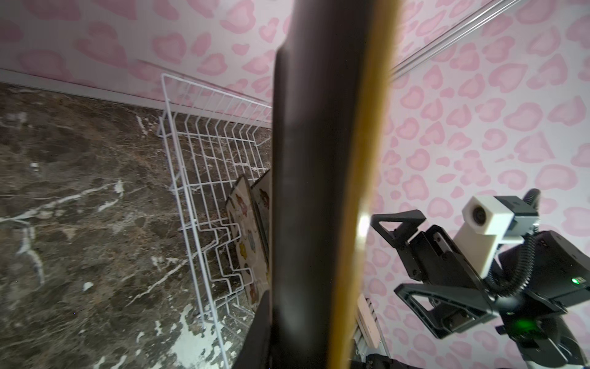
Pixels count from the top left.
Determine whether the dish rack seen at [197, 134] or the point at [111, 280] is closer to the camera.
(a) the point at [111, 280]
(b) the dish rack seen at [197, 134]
a

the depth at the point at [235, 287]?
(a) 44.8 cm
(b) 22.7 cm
a

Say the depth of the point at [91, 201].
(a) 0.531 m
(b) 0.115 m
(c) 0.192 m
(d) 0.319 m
d

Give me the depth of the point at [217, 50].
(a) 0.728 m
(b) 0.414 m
b

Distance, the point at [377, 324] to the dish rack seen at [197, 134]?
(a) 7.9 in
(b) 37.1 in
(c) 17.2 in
b

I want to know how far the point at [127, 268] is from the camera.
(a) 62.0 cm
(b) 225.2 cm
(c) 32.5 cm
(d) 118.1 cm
c

